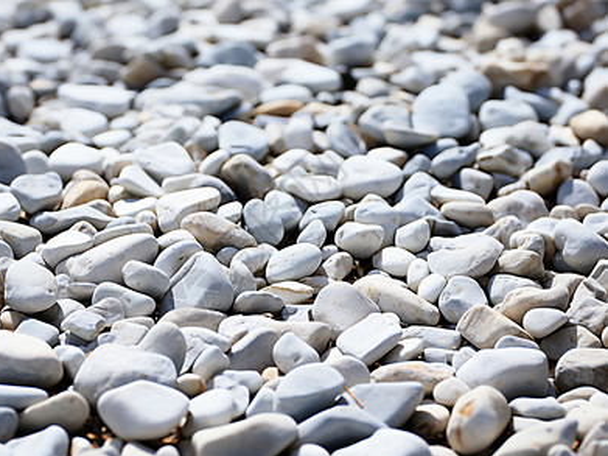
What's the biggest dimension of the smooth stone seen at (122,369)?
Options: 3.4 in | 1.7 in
1.7 in
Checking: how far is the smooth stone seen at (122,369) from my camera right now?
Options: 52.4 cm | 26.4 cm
52.4 cm
